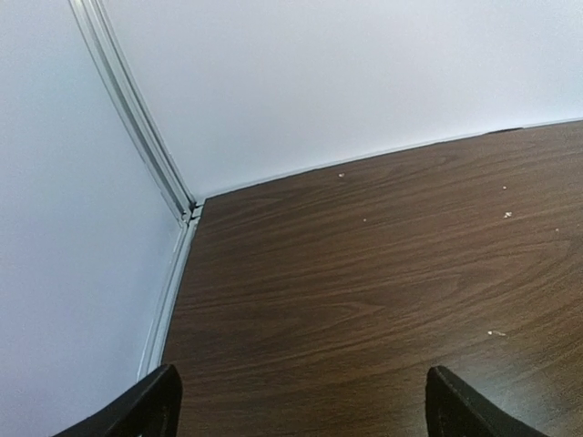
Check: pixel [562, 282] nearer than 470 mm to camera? Yes.
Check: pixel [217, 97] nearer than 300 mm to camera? No.
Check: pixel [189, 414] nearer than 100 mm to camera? No.
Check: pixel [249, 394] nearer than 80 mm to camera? No.
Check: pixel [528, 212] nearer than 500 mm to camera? Yes.
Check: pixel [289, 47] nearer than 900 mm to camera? Yes.
